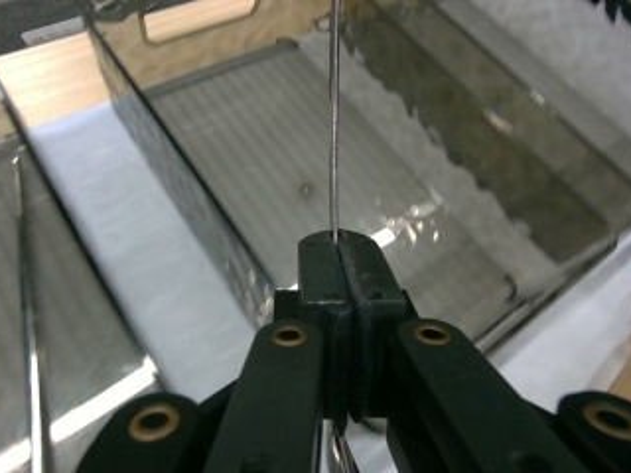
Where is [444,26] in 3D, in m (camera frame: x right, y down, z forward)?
(0.079, -0.130, 0.266)

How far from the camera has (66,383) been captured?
20.0 cm

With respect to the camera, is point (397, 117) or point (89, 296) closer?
point (89, 296)

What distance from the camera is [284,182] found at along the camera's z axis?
277 millimetres

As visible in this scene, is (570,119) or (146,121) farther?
(570,119)

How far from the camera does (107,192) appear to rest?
0.830ft

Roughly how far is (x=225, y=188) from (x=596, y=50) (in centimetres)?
31.0

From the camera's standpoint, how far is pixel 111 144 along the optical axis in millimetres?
269

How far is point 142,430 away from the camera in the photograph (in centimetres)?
5.3

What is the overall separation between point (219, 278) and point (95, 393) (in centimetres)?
8.3

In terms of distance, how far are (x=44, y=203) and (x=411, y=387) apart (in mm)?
247

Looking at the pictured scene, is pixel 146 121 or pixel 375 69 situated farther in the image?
pixel 375 69

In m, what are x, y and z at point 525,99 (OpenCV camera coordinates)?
(0.120, -0.078, 0.248)

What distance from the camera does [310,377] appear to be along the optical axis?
2.39 inches

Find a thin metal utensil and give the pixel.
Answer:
(336, 119)

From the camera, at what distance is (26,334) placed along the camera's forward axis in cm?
20.7

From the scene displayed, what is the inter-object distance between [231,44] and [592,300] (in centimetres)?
30.1

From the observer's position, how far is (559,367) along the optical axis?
251mm
